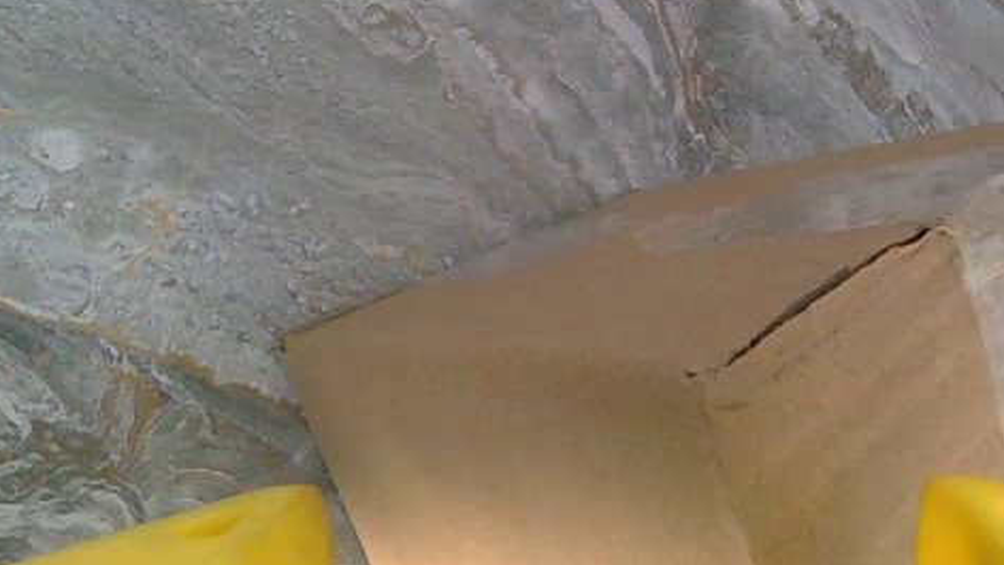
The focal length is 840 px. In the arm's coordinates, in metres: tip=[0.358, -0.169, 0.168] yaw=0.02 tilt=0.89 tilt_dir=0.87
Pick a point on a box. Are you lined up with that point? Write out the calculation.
Box: at (634, 450)
Where the gripper would land if lowered straight down: (234, 435)
Gap right in the image ≈ 0.005 m
Gap up in the image ≈ 0.008 m
Image right, in the arm's axes = (cos(yaw), sin(yaw)) = (cos(0.02), sin(0.02)) = (1.000, 0.020)
Image up, in the arm's axes = (-sin(yaw), cos(yaw)) = (-0.020, 1.000)
Move = gap right * image right + gap up * image up = 0.005 * (1.000, 0.020) + 0.008 * (-0.020, 1.000) = (0.005, 0.008) m
New position = tip + move = (0.358, -0.169) + (0.005, 0.008) = (0.363, -0.161) m
Distance to move = sqrt(0.005^2 + 0.008^2) = 0.009 m
Lined up (within 0.02 m)? 0.009 < 0.02, so yes
